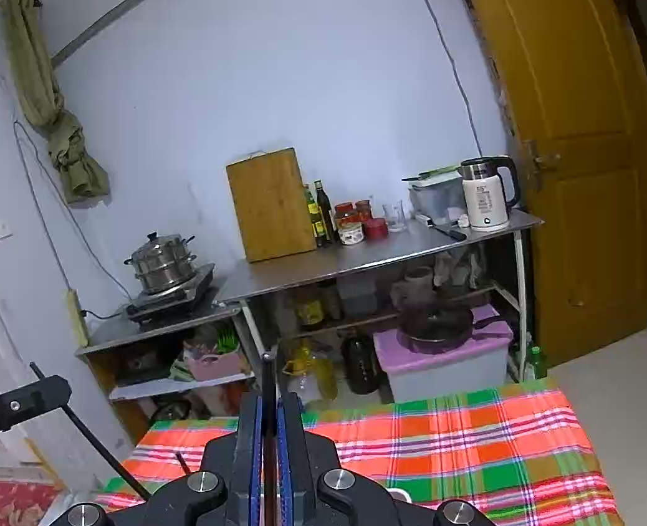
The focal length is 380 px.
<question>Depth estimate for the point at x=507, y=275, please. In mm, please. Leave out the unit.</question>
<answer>1470</answer>
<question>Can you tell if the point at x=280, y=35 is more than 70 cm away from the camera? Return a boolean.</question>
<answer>True</answer>
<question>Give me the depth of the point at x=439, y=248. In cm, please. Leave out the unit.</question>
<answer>122.3</answer>
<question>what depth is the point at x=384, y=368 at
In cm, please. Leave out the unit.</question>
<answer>136.1</answer>
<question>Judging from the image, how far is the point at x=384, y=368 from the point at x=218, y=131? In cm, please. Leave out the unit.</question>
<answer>119.4</answer>
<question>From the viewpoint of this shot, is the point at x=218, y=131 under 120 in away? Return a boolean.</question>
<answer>True</answer>
